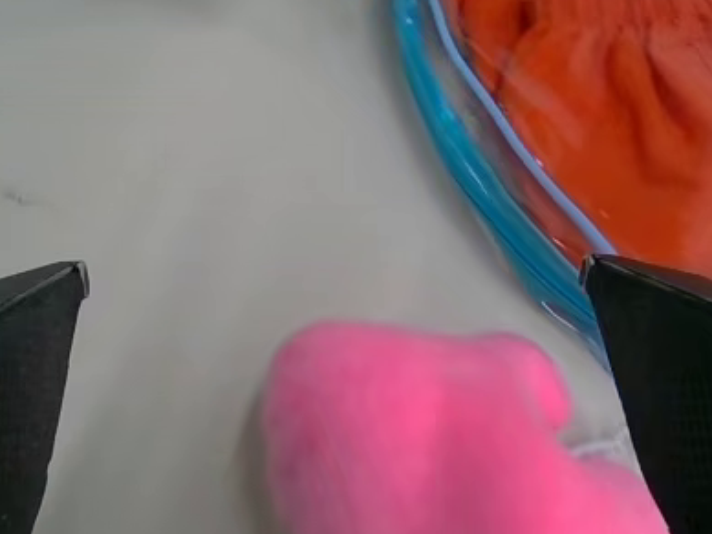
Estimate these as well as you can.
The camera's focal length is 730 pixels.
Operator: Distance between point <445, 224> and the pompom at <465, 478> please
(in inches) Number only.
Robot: 4.3
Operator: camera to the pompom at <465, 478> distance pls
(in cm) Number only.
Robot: 14.8
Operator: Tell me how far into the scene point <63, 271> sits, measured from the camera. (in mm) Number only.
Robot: 95
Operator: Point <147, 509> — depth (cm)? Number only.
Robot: 18.3
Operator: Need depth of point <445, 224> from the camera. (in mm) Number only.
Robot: 242
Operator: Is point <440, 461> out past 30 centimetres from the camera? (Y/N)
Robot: N
